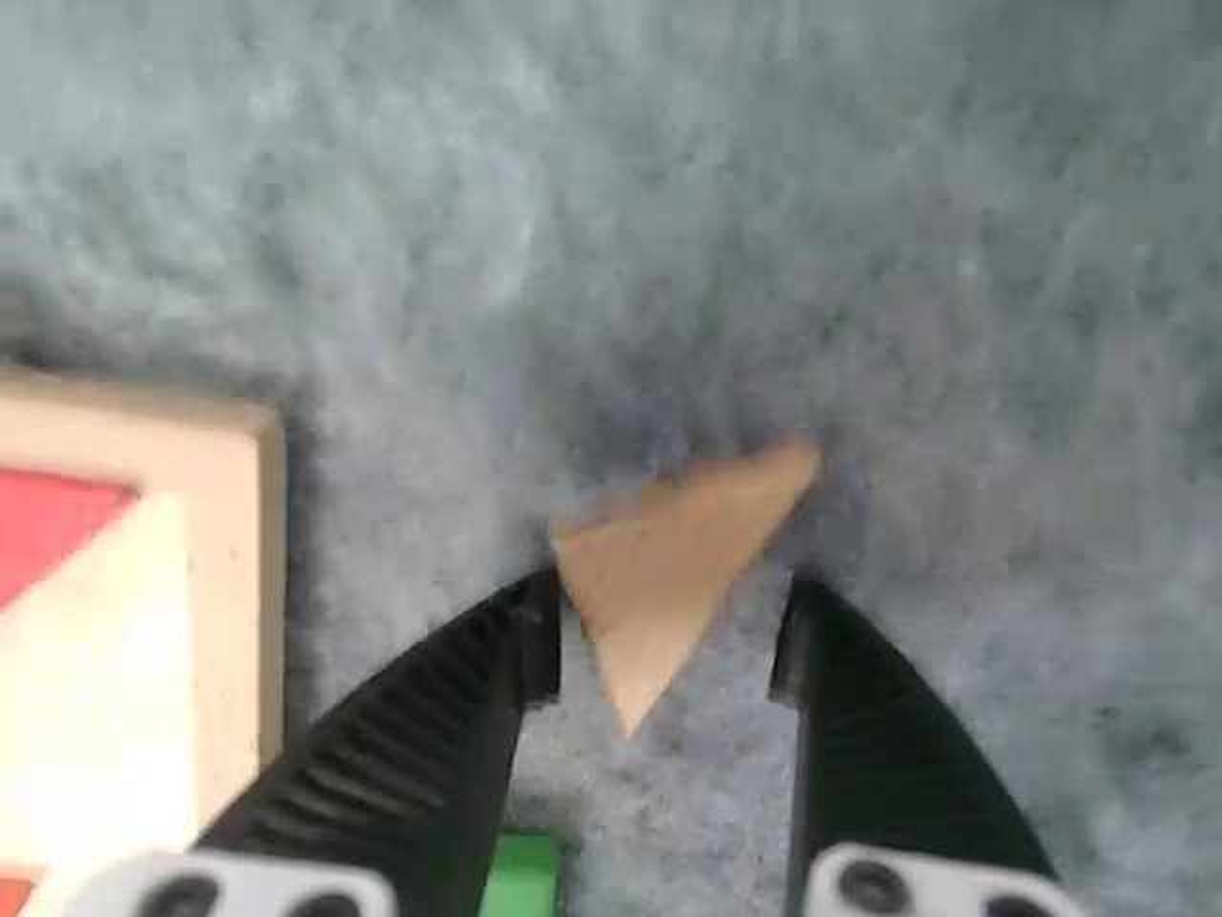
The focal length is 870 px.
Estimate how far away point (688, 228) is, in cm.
10.1
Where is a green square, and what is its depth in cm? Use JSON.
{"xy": [524, 874], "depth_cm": 13.1}
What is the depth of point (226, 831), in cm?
7.7
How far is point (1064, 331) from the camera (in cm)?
10.3
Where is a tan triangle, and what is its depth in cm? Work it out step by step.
Pixel: (652, 568)
Edges: (608, 510), (725, 593)
Size in the image = sqrt((725 - 608)^2 + (593 - 510)^2) = 143 px
Actual size: about 1.8 cm
Depth = focal length * actual size / size in the image = 870 * 1.8 / 143 = 11.0 cm
